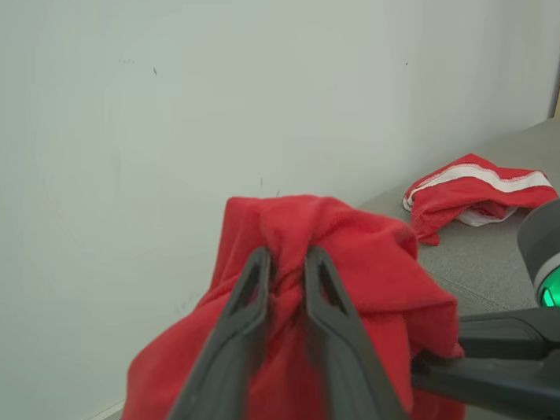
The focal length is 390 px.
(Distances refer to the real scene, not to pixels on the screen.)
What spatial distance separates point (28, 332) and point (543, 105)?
166.0 cm

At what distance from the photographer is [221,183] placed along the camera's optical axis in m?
0.657

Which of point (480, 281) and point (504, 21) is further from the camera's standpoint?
point (504, 21)

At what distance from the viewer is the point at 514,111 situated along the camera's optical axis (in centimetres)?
124.7

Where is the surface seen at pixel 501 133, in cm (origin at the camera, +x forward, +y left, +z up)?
(123.2, -72.0, 24.9)

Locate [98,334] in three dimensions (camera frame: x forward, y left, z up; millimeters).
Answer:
(585, 288, -199)

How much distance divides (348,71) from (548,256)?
0.658 meters

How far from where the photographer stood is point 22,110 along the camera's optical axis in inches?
18.26

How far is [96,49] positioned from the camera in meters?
0.498

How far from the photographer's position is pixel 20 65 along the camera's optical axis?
1.486ft

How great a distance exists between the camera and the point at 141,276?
0.607 m

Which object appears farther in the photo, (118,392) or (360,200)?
(360,200)

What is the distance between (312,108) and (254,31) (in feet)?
0.586

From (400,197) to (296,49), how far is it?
321mm

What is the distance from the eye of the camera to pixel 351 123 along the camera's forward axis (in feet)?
2.656

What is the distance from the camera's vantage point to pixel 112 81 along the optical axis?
517 mm

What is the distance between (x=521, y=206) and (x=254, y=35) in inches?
18.69

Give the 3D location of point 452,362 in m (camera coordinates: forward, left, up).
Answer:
(0.129, -0.062, -0.055)

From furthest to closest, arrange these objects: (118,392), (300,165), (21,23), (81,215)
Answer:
(300,165)
(118,392)
(81,215)
(21,23)

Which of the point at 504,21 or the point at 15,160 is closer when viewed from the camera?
the point at 15,160

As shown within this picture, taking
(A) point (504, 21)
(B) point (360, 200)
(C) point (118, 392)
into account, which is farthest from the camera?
(A) point (504, 21)

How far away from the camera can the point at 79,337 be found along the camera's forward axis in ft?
1.858

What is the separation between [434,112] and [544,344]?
932mm
